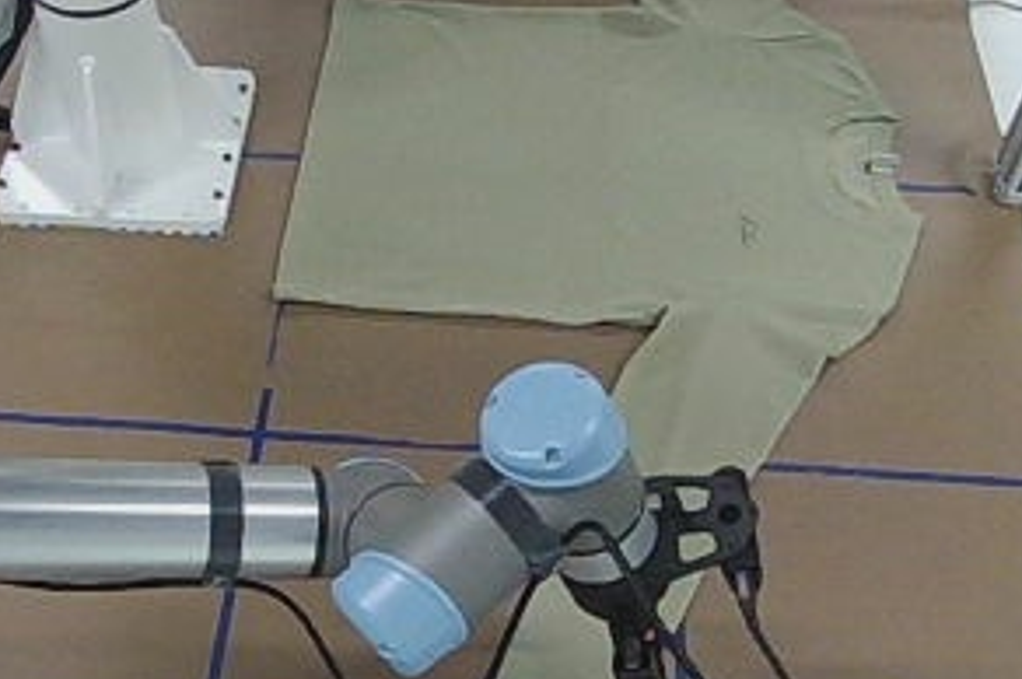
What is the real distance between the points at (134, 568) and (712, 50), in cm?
112.0
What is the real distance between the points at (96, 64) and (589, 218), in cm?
54.3
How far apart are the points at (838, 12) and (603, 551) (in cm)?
115.3
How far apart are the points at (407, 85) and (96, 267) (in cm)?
44.6
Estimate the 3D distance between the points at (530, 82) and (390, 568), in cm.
100.6
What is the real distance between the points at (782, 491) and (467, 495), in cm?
58.9
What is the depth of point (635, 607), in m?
0.842
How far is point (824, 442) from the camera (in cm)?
125.3
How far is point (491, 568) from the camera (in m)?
0.715
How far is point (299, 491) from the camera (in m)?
0.824
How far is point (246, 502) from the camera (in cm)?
80.8
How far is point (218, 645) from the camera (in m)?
1.123
